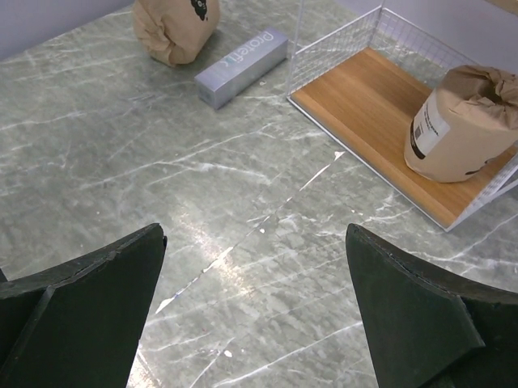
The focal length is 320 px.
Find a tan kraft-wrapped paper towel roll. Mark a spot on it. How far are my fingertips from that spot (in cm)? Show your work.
Where the fingertips would meet: pixel (253, 231), depth ~ 14.9 cm
Tan kraft-wrapped paper towel roll: pixel (464, 125), depth ~ 33.8 cm
Forward = object depth - fingertip depth = 33.8 - 14.9 = 18.9 cm
Right of the fingertips ~ 22.0 cm
Down from the fingertips ~ -9.0 cm
Total distance = sqrt(forward**2 + right**2 + down**2) = sqrt(18.9**2 + 22.0**2 + (-9.0)**2) = 30.4 cm
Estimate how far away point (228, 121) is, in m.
0.478
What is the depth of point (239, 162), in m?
0.444
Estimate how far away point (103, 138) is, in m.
0.454
